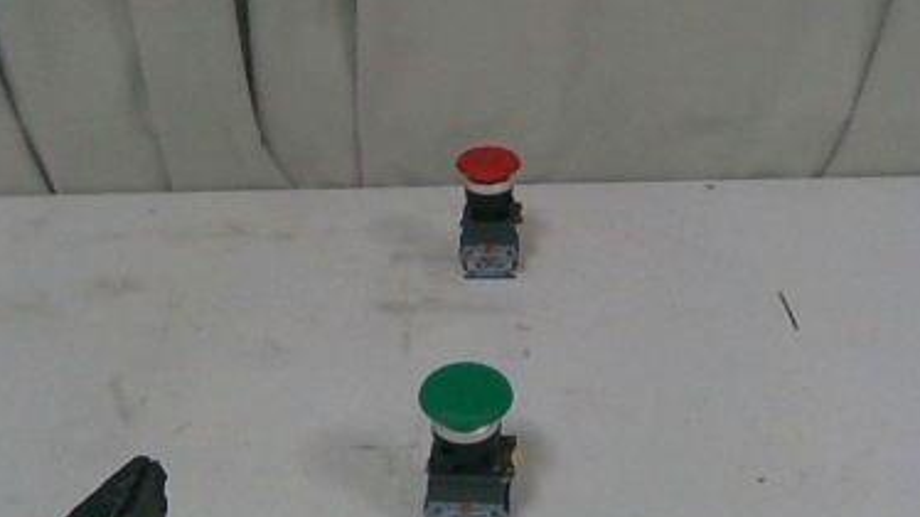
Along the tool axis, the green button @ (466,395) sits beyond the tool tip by 234 millimetres.
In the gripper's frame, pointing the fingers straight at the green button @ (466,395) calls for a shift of 2 millimetres left and 181 millimetres down.
